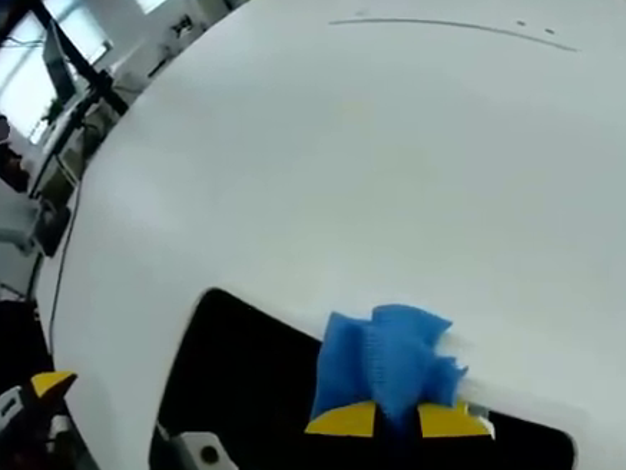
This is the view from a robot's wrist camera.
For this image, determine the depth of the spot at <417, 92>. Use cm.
Maybe 21.1 cm.

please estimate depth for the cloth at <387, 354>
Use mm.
Looks like 102 mm.

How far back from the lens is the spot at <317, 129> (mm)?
Somewhere near 229 mm.

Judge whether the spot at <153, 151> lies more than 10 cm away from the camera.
yes

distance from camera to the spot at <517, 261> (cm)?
Estimated at 12.7 cm.

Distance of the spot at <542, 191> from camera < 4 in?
no

